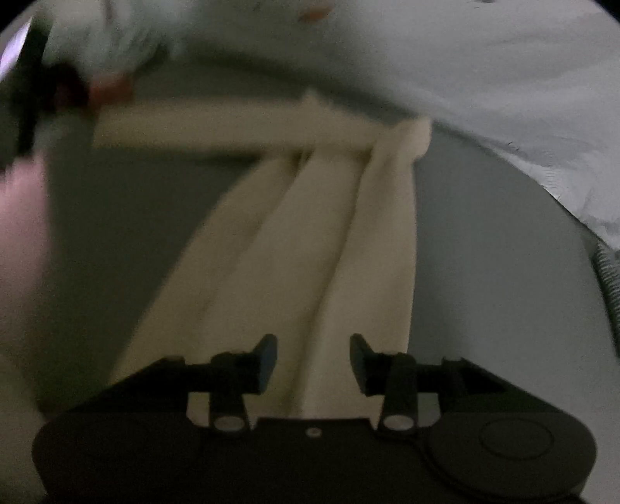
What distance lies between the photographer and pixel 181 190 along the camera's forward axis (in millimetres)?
289

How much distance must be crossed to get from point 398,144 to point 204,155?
0.273 meters

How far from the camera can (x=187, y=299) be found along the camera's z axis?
221mm

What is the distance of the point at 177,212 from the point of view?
27.1cm

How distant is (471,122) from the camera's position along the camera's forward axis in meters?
0.451

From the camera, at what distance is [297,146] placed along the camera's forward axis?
35.4cm

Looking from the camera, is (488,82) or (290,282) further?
(488,82)

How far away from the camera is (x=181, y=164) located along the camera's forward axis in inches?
12.30

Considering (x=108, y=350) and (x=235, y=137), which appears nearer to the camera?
(x=108, y=350)

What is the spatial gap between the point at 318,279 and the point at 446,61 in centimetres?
43.4

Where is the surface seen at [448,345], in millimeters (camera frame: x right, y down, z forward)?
(120, 71, 231)

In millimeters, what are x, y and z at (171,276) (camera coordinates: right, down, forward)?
(-120, 10, 230)

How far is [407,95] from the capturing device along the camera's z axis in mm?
457

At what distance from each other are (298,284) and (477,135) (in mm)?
494

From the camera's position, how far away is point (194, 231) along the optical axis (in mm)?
259

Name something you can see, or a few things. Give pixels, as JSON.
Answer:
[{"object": "grey table", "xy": [504, 291]}]

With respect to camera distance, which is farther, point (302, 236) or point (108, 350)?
point (302, 236)

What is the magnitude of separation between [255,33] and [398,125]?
0.338m
